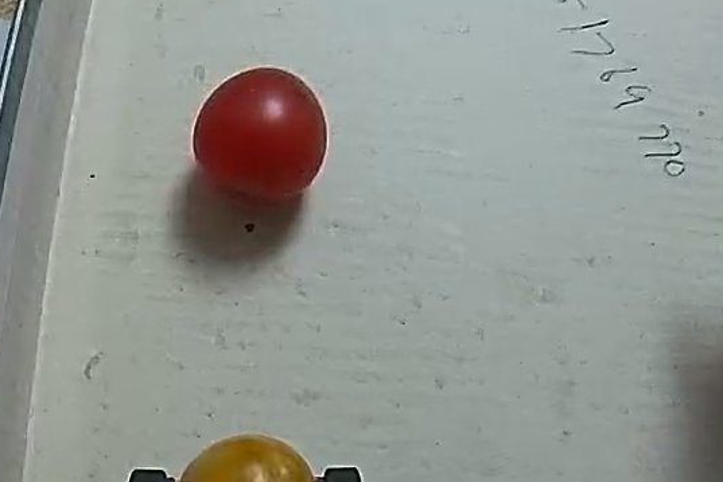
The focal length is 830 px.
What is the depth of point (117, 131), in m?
0.154
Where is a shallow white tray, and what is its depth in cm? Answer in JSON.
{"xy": [661, 427], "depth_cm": 13.8}
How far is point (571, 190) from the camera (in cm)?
15.2
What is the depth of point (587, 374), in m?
0.141
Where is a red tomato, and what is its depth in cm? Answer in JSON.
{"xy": [257, 129], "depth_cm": 13.4}
